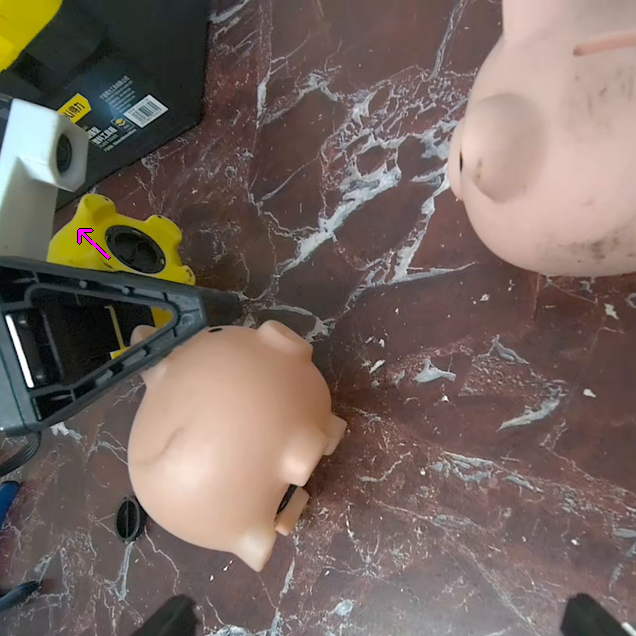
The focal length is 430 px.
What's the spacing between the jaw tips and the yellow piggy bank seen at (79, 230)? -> 33.7 cm
